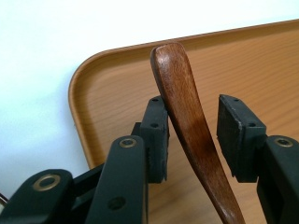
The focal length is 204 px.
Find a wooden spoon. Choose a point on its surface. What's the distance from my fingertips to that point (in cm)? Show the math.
Where the fingertips would meet: pixel (198, 115), depth ≈ 11.2 cm
Wooden spoon: pixel (188, 126), depth ≈ 8.9 cm
Forward = object depth - fingertip depth = 8.9 - 11.2 = -2.3 cm
Right of the fingertips ≈ -0.6 cm
Down from the fingertips ≈ 0.4 cm
Total distance = √(forward² + right² + down²) = √((-2.3)² + (-0.6)² + 0.4²) = 2.4 cm
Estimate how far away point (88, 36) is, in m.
0.146
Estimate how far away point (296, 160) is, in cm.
6.3
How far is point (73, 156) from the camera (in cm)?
11.6
